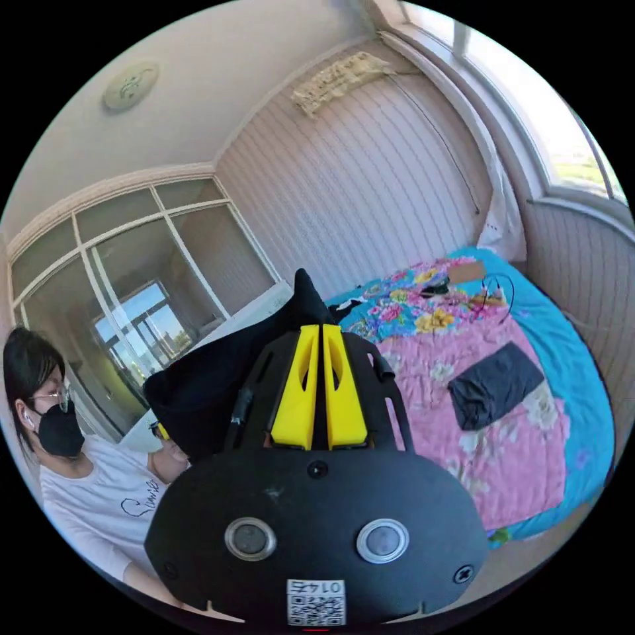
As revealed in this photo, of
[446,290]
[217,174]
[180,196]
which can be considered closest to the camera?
[446,290]

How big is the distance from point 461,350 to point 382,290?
112.5 centimetres

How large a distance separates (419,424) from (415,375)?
252mm

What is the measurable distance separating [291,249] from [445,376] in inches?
90.07

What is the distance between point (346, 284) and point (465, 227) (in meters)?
1.579

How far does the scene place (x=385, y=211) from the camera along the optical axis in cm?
167.7

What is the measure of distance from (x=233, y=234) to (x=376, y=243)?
192.6 centimetres

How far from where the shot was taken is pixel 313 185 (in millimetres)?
1767

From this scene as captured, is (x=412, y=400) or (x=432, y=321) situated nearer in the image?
(x=412, y=400)

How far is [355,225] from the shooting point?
1.886 meters

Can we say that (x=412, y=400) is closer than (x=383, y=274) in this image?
Yes

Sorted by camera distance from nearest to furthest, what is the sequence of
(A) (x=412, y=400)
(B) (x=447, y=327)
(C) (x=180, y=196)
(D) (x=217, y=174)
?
(A) (x=412, y=400) → (B) (x=447, y=327) → (C) (x=180, y=196) → (D) (x=217, y=174)

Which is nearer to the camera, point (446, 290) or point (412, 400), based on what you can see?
point (412, 400)

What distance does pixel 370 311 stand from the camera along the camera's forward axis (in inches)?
61.60

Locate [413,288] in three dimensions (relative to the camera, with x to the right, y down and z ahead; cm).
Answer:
(80.5, -28.9, 144.5)

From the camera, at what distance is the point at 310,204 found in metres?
1.926

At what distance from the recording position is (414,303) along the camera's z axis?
4.158ft

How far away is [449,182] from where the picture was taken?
1232 millimetres

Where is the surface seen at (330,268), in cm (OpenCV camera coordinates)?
(14.5, -69.5, 233.4)

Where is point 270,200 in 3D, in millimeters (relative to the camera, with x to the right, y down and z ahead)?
(-621, -1564, 2043)

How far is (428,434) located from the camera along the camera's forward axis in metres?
0.530

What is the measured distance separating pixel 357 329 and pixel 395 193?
4.744 ft

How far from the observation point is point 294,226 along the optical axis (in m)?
2.166
